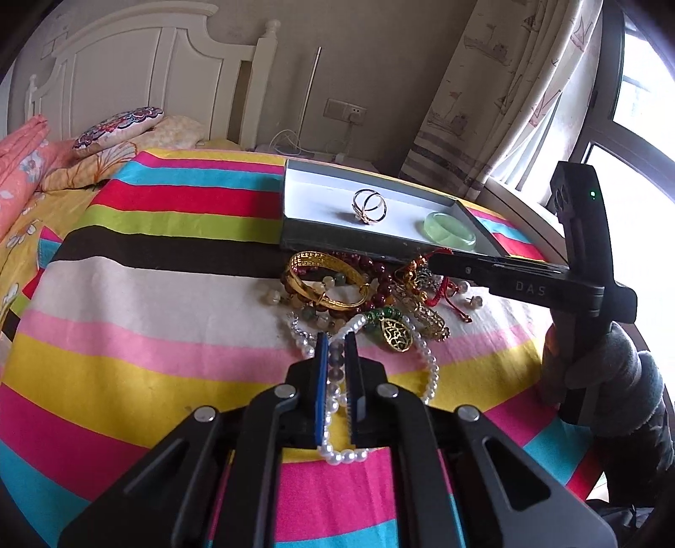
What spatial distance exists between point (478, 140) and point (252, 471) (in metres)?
0.98

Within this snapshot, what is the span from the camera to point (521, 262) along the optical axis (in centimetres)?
15.8

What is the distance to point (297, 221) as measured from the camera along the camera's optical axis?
0.666 feet

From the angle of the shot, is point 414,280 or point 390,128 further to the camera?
point 390,128

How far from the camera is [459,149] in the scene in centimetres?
77.2

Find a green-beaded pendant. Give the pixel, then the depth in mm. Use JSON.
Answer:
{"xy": [397, 333], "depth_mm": 179}

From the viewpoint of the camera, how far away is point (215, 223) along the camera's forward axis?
230mm

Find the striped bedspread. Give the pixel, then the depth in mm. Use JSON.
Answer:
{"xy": [139, 304], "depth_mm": 141}

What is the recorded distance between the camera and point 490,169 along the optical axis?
60.2 cm

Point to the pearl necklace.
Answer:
[433,368]

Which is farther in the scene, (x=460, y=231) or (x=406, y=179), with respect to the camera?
(x=406, y=179)

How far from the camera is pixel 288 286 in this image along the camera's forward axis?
170mm

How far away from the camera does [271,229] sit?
244mm

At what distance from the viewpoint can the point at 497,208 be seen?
0.64 m

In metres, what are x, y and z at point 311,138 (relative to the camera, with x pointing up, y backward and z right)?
(0.603, -1.010, -0.107)

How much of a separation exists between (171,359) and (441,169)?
3.113 ft

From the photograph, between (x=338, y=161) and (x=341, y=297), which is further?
(x=338, y=161)

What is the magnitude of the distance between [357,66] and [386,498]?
47.96 inches

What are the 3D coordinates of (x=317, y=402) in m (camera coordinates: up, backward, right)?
(-0.037, -0.070, -0.006)

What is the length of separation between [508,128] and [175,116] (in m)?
1.15
